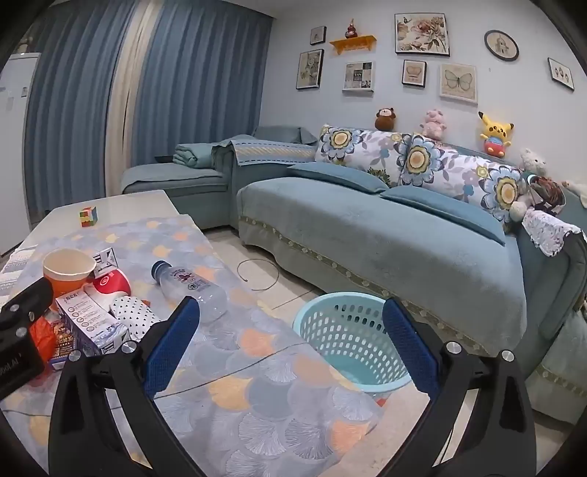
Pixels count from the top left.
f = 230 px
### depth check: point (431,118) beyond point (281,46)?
No

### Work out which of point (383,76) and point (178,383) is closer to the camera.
Point (178,383)

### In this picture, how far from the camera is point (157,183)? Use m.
1.118 m

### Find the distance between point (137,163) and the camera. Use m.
1.753 m

